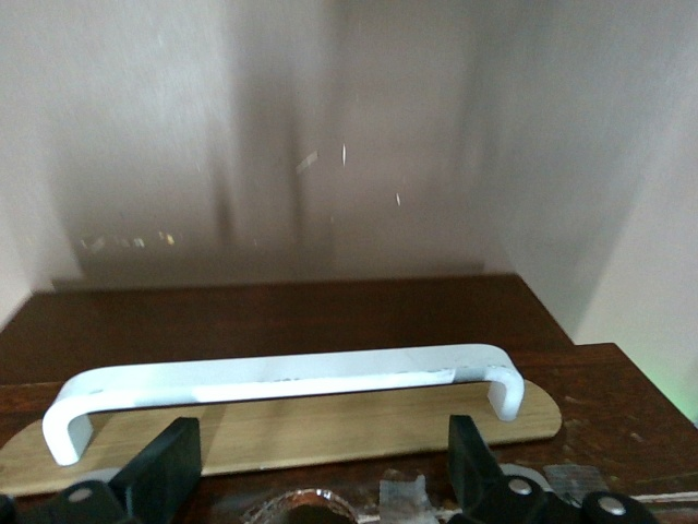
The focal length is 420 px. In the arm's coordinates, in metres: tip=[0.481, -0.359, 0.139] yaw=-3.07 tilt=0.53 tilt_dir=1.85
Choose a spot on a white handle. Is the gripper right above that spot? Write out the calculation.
White handle: pixel (284, 382)
Spot straight below the gripper: (325, 426)
Offset right in the image ≈ -0.013 m
Offset up in the image ≈ 0.033 m
Image right, in the arm's axes = (cos(yaw), sin(yaw)) = (cos(-3.07), sin(-3.07)) = (-0.997, -0.072)
Image up, in the arm's axes = (-sin(yaw), cos(yaw)) = (0.072, -0.997)
Move = offset right × image right + offset up × image up = -0.013 × (-0.997, -0.072) + 0.033 × (0.072, -0.997) = (0.015, -0.032) m
New position = tip + move = (0.481, -0.359) + (0.015, -0.032) = (0.496, -0.391) m
Distance to move = √(0.015² + (-0.032)²) = 0.035 m
Lined up (within 0.02 m)? 0.035 ≥ 0.02, so no
